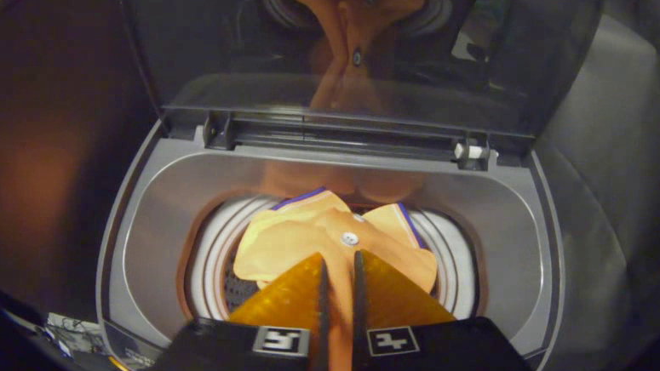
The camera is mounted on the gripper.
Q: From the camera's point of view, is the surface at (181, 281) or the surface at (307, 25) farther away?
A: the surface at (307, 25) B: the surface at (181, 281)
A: B
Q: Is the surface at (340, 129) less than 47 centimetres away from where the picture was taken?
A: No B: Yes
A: B
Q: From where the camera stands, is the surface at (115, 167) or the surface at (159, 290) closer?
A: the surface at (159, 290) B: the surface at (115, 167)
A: A
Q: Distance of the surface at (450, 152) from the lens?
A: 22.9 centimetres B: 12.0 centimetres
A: A
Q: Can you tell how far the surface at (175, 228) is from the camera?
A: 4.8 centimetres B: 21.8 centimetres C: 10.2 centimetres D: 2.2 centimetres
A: B
